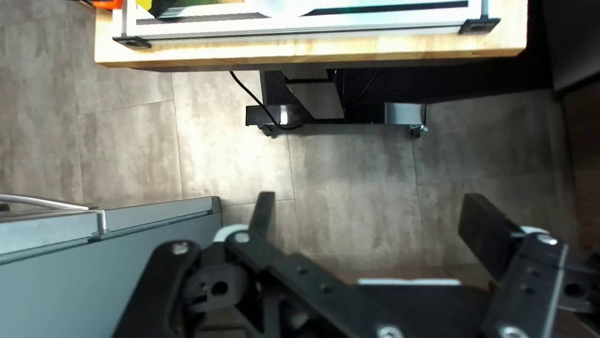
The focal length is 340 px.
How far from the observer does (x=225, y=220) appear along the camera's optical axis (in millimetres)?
1352

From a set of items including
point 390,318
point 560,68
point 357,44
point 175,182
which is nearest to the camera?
point 390,318

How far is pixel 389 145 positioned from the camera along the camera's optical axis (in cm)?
127.0

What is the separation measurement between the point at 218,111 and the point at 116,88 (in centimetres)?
46.3

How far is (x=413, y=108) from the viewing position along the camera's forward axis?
3.736 feet

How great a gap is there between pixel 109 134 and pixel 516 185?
1.585 meters

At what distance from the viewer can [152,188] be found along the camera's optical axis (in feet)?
4.595

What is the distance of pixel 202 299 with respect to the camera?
113 mm

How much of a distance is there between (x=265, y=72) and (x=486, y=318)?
1.298m

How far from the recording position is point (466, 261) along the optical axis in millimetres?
1225

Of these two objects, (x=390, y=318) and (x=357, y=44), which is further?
(x=357, y=44)

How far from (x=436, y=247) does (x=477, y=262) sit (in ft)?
0.462

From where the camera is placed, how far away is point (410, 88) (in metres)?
1.244

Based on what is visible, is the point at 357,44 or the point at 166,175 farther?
the point at 166,175

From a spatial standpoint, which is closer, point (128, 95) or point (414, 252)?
point (414, 252)

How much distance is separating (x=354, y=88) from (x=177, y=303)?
4.094ft

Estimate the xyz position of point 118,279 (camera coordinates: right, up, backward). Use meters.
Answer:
(-0.411, -0.244, -0.769)

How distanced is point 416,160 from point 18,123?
1685 mm

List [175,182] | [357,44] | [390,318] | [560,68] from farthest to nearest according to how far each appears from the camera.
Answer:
[175,182]
[560,68]
[357,44]
[390,318]

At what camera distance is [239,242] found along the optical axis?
4.43 inches

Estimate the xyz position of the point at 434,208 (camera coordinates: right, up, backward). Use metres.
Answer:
(0.481, -0.139, -1.252)

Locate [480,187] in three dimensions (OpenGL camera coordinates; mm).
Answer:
(634, -61, -1228)

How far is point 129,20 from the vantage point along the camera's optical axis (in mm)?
475
